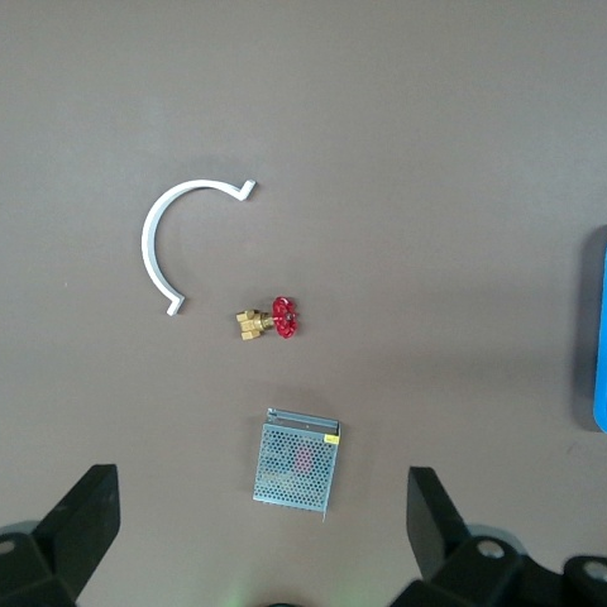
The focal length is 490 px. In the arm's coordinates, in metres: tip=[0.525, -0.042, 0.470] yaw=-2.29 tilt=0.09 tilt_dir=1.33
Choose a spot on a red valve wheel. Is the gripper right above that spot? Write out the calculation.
Red valve wheel: pixel (285, 316)
Where the gripper would land: (314, 309)
Gap right in the picture ≈ -0.034 m
Gap up in the picture ≈ -0.003 m
Picture right, in the arm's axes = (cos(yaw), sin(yaw)) = (cos(-2.29), sin(-2.29)) = (-0.659, -0.752)
Picture up, in the arm's axes = (-sin(yaw), cos(yaw)) = (0.752, -0.659)
Move = gap right · picture right + gap up · picture up = -0.034 · (-0.659, -0.752) + (-0.003) · (0.752, -0.659) = (0.020, 0.028) m
Target = tip + move = (0.525, -0.042) + (0.020, 0.028) = (0.545, -0.014) m
Length of the move = √(0.020² + 0.028²) = 0.034 m
Lined up (within 0.02 m)? 0.034 ≥ 0.02, so no
